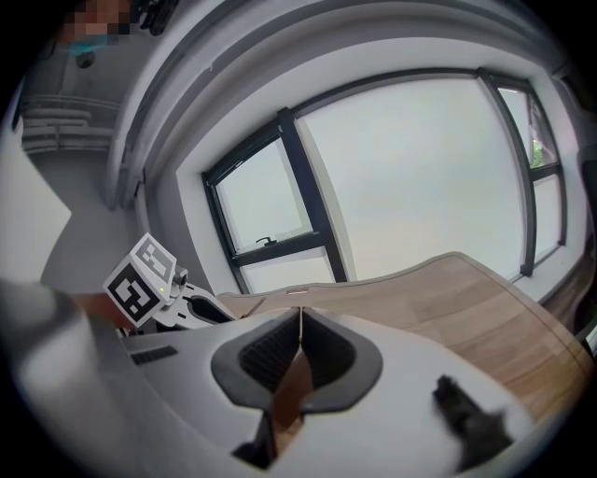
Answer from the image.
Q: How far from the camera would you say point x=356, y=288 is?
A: 46.9cm, roughly.
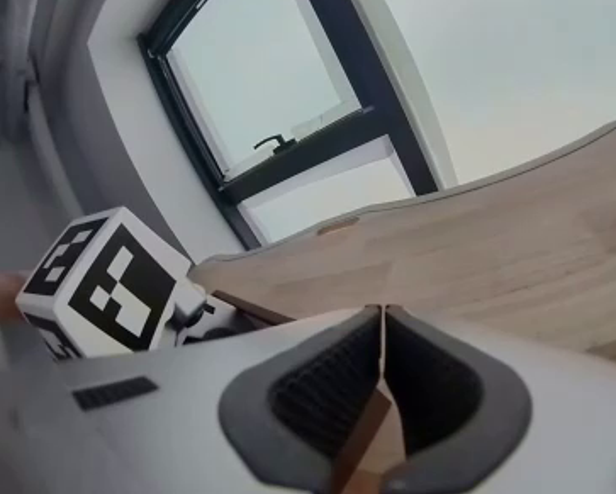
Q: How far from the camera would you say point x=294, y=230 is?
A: 123.1cm, roughly.
